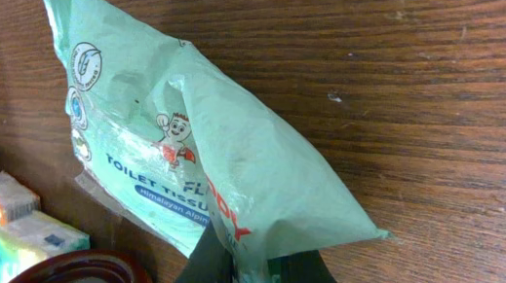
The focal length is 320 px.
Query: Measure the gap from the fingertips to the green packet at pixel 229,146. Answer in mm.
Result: Approx. 34mm
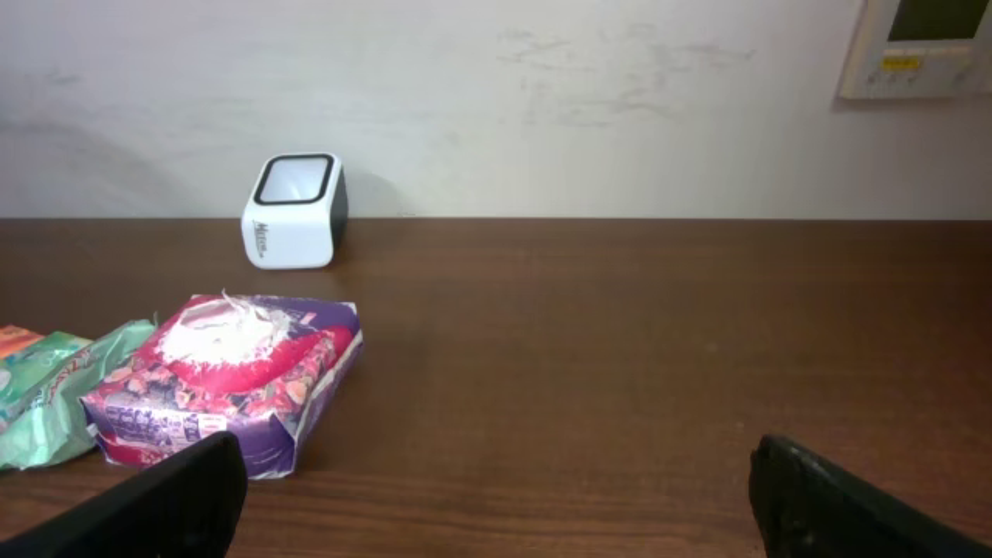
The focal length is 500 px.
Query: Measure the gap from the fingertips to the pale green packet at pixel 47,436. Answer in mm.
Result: Approx. 319mm
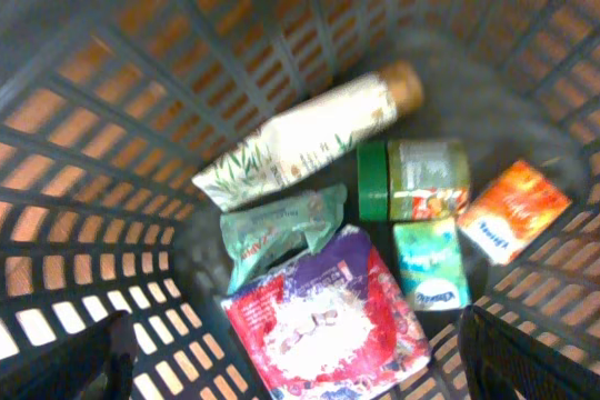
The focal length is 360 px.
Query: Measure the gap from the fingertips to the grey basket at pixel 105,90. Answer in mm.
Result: Approx. 162mm
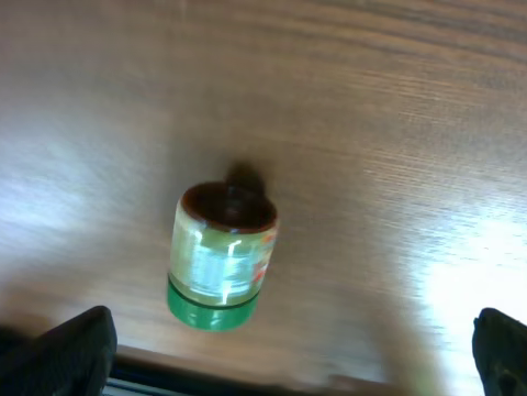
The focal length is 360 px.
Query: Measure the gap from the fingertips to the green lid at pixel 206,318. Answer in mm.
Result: Approx. 146mm
